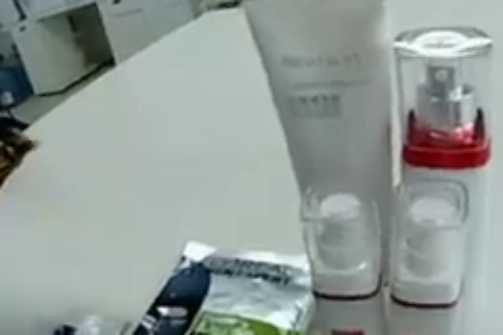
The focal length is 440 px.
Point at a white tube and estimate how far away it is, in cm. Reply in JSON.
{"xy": [321, 42], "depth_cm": 17.3}
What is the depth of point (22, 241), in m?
0.405
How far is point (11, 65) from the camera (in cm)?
351.3
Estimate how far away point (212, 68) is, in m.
0.741
